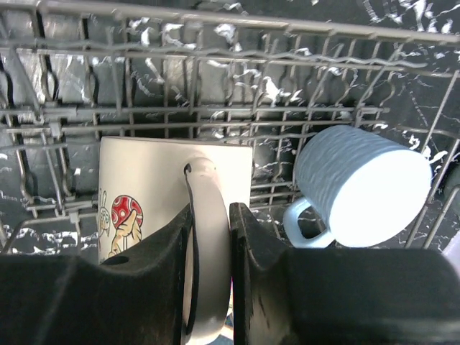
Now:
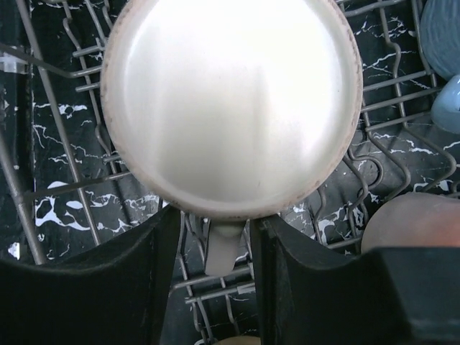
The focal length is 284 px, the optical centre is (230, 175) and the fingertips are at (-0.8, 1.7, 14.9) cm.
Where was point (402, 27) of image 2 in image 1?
[290, 146]
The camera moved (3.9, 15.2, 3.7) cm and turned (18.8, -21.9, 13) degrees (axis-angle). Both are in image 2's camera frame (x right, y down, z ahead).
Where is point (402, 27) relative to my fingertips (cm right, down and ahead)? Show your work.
Same point in image 1: (290, 146)
Lens distortion: small
Without the rotation = (290, 146) rotated by (-18.8, 21.9, -13) degrees = (423, 214)
Disparity in y = 214 − 27 = 187 px
Pixels from centre = 214 − 175 = 39 px
Depth = (focal length × move down − pixels from centre × move ahead) / disparity = (284 × 15.2 − 39 × 3.7) / 187 = (4316.8 − 144.3) / 187 = 4172.5 / 187 = 22.3 cm
Right of the camera ≈ 13.7 cm
Down from the camera ≈ -11.7 cm
Offset = (right, down, depth) − fingertips = (13.7, -11.7, 22.3) − (-0.8, 1.7, 14.9) = (14.5, -13.4, 7.4) cm
Between the fingers? no
